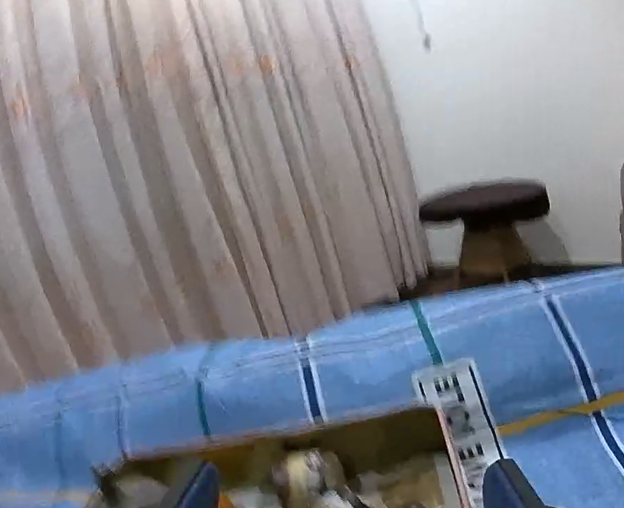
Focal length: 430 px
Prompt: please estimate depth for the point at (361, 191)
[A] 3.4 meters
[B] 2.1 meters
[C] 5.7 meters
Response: B

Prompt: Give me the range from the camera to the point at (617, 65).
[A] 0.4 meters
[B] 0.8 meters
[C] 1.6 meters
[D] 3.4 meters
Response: C

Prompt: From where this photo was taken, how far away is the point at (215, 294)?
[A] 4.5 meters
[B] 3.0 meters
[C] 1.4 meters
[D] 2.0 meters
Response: C

